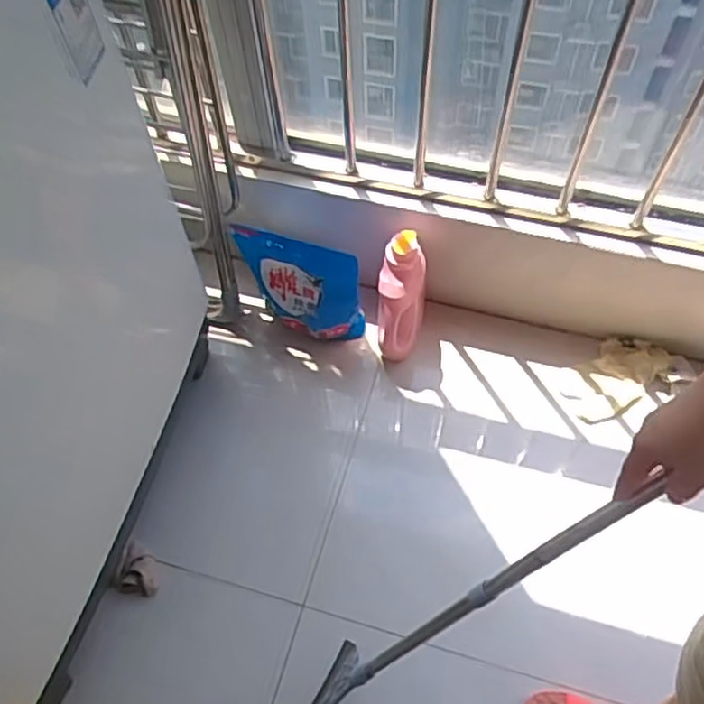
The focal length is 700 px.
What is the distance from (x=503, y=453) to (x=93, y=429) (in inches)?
29.54

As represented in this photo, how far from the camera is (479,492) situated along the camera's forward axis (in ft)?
4.106

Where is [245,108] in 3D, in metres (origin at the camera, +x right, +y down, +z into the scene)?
(-0.190, -0.431, 1.241)

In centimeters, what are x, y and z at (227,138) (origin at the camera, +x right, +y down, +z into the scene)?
(-22.1, -38.0, 124.6)

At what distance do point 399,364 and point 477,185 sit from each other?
37.7 centimetres

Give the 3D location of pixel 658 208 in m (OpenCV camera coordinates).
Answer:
(0.499, -0.233, 1.139)

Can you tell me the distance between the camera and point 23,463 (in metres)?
1.204

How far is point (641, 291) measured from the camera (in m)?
1.232

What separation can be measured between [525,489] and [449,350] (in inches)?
12.04

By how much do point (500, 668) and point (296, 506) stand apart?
43.2cm

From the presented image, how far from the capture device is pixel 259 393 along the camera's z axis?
4.492ft

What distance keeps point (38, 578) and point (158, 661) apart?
0.242 m

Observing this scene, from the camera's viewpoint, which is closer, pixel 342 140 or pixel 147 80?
pixel 147 80

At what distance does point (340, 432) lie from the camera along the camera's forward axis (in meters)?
1.332

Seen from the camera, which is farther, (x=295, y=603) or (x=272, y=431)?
(x=272, y=431)

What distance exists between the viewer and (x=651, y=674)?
3.638 ft

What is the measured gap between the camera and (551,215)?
3.840 feet

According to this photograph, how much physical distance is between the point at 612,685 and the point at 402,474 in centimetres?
47.5

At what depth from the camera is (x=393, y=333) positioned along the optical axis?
4.283 feet

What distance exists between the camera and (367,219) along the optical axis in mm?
1284
